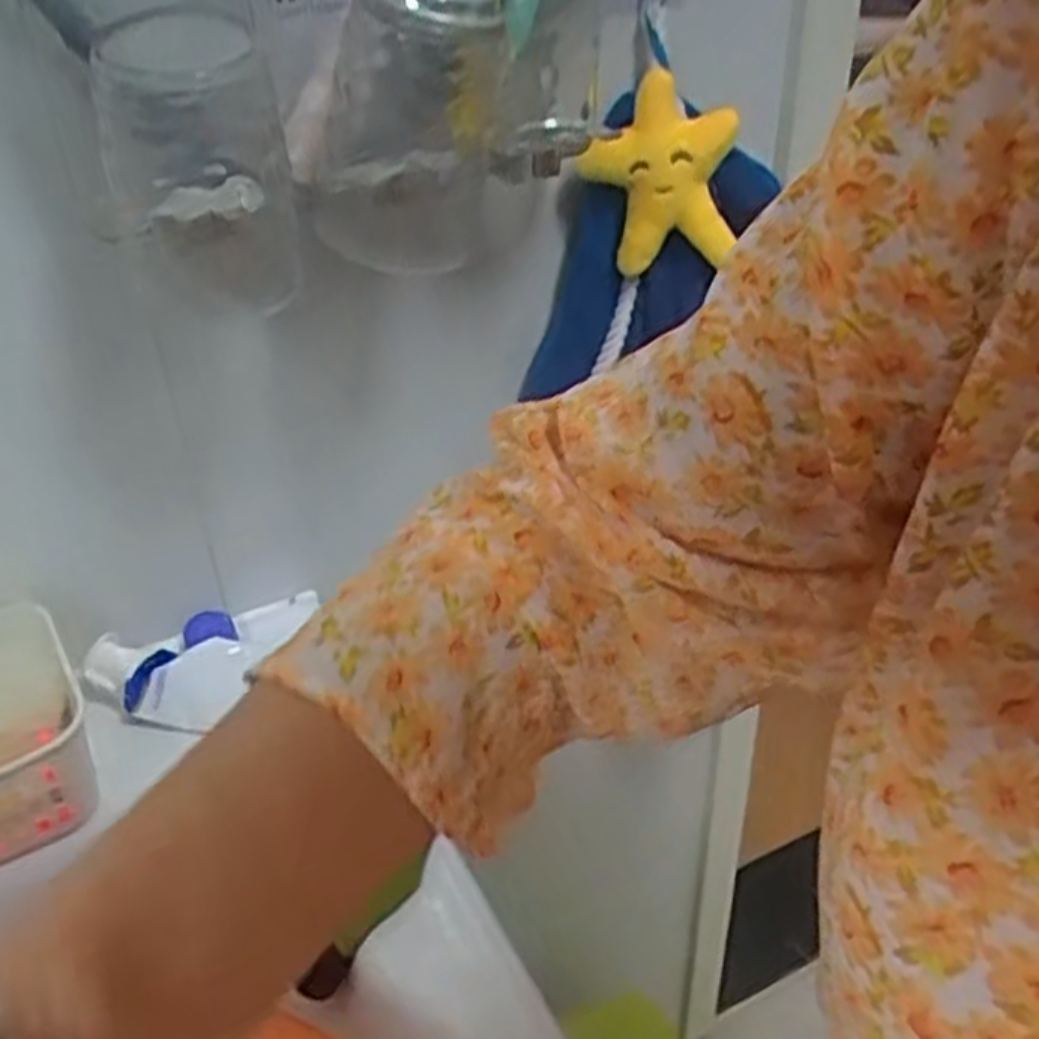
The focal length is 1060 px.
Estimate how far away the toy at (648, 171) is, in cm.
55.8
